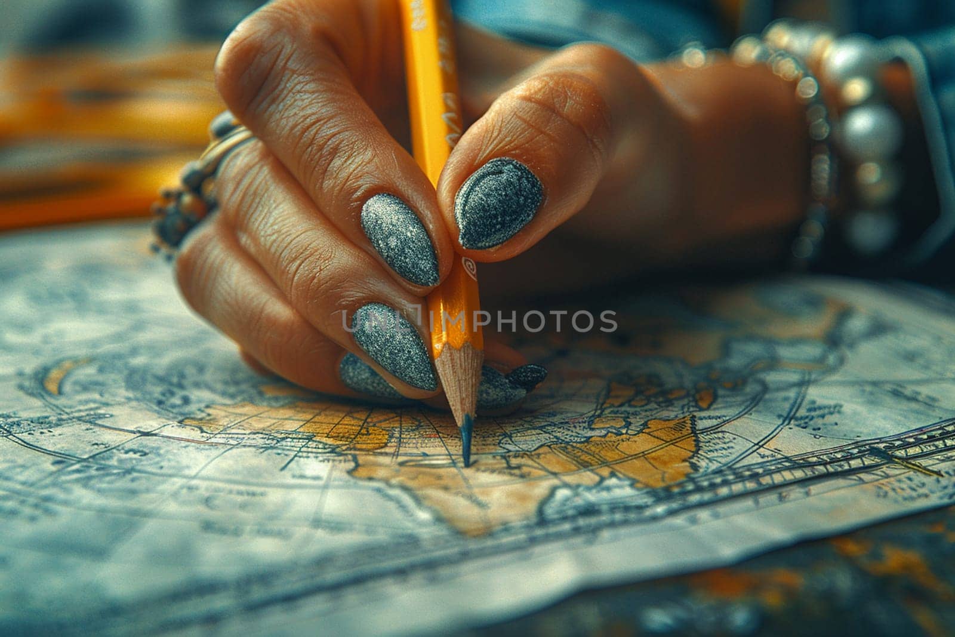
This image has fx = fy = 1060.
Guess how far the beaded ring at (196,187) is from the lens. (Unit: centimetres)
Roughly 15.5 cm from the viewpoint.
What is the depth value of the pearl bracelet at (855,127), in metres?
The camera is 0.179 m from the pearl bracelet at (855,127).
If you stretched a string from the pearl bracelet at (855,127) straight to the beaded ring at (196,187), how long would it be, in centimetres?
They're about 10.8 cm apart.
